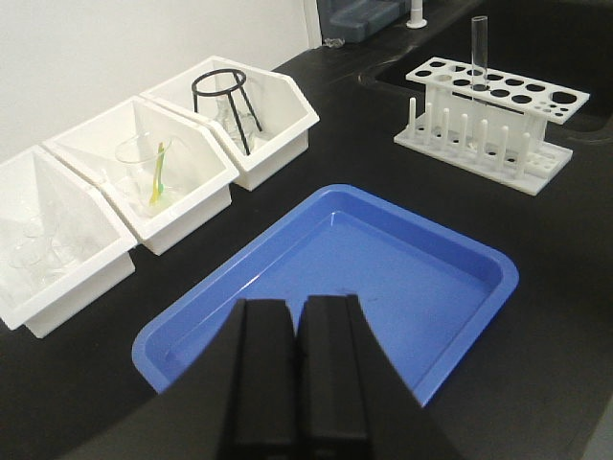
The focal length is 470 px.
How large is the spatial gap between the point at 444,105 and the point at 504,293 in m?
0.295

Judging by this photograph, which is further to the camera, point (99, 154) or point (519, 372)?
point (99, 154)

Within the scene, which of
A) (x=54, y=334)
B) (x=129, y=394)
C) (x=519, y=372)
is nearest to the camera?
(x=519, y=372)

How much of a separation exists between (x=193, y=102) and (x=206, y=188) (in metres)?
0.234

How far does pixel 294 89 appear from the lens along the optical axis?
2.267ft

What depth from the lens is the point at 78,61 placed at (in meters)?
0.709

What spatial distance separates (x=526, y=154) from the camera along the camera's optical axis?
0.583m

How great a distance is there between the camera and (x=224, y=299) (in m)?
0.524

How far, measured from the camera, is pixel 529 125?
0.568 m

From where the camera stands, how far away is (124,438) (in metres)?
0.066

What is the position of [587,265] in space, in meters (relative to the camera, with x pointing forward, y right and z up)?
(0.495, 0.304, -0.064)

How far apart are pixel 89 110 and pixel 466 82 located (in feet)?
1.864

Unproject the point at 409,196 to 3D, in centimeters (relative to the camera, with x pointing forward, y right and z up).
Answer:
(61.9, 14.8, 1.1)

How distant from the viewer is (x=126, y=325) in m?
0.530

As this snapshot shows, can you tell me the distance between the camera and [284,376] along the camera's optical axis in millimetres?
88

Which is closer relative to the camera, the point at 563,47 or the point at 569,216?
the point at 569,216

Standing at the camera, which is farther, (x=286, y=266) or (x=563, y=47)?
(x=563, y=47)

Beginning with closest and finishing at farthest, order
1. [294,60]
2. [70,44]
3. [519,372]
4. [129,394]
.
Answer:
1. [519,372]
2. [129,394]
3. [70,44]
4. [294,60]

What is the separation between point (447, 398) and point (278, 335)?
0.370 metres

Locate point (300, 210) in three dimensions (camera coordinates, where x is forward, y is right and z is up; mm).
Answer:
(583, 4, -6)

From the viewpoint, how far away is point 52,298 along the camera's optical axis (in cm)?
50.3

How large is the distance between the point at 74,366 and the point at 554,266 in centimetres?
51.9

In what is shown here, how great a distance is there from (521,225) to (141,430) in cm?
56.0
